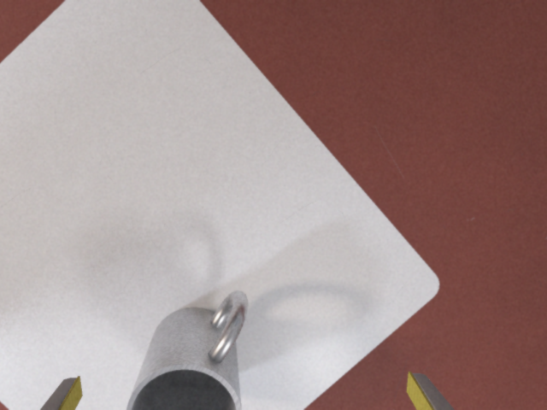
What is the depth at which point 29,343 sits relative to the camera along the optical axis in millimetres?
303

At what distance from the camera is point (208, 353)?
0.25 metres

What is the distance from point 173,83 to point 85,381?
0.24 m

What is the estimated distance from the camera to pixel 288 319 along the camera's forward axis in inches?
12.90

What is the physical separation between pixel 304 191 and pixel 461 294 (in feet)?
0.50

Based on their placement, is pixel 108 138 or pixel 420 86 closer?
pixel 108 138

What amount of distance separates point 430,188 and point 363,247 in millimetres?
68

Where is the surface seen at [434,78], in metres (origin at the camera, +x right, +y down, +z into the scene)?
(0.119, -0.095, 0.319)

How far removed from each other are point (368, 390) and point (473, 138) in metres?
0.22

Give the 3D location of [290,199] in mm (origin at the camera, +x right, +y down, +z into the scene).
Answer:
(12, -4, 316)

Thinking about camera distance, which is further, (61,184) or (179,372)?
(179,372)

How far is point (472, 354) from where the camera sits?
13.85 inches

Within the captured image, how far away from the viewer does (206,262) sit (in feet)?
1.03

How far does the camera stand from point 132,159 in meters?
0.30

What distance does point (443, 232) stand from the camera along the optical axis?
0.34m

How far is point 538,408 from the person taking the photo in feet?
1.20

